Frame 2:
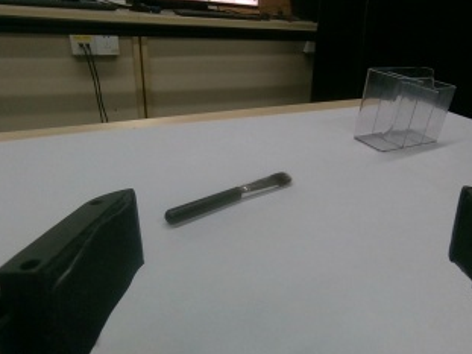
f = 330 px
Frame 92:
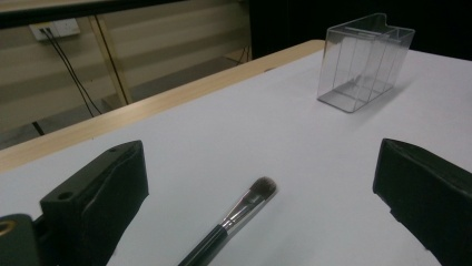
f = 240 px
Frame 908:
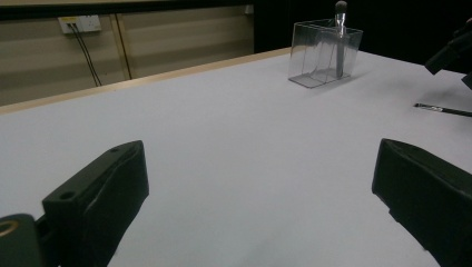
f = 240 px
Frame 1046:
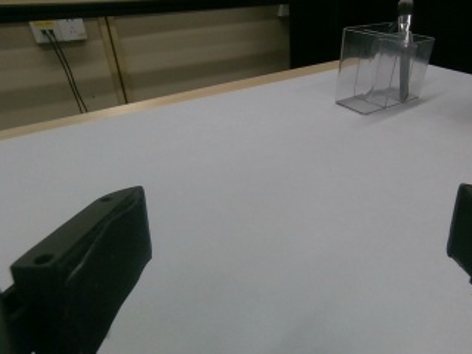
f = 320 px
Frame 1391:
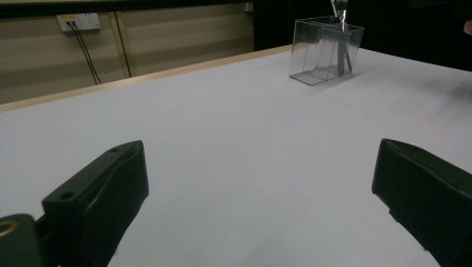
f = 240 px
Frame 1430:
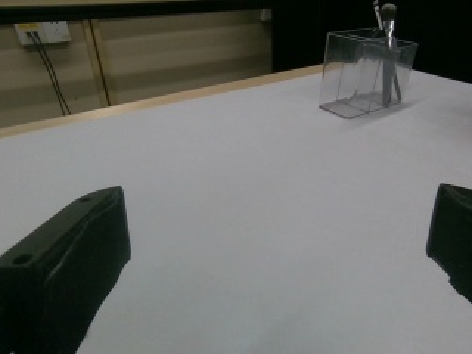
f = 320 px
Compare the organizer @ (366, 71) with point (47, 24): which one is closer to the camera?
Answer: organizer @ (366, 71)
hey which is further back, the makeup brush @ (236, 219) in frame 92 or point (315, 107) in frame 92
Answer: point (315, 107) in frame 92
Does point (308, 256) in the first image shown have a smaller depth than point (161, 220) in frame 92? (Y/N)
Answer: N.
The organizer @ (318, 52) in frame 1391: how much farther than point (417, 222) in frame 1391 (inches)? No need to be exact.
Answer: 12
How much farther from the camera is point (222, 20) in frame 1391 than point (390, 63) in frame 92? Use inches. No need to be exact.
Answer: 54
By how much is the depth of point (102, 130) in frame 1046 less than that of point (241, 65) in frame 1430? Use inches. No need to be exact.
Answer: 58
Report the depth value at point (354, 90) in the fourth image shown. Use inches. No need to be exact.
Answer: 16
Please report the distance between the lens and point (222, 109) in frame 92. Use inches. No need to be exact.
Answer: 13
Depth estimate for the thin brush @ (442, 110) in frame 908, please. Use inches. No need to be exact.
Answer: 14
